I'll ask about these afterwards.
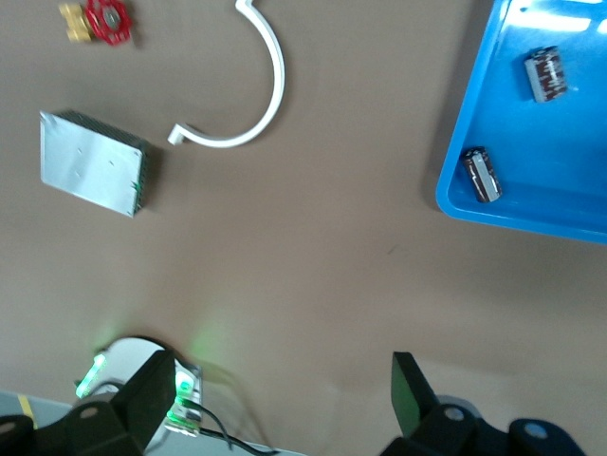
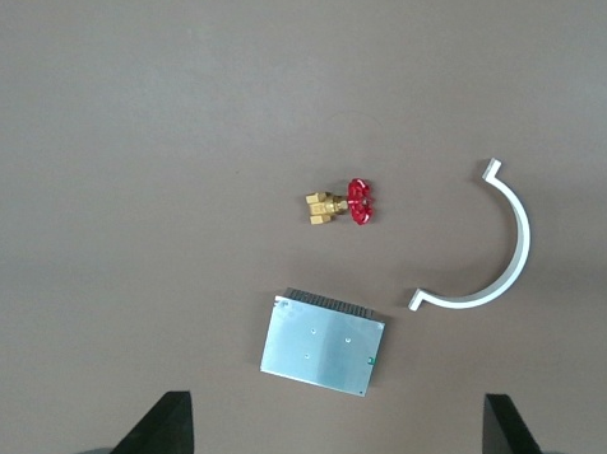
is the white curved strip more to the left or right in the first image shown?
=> left
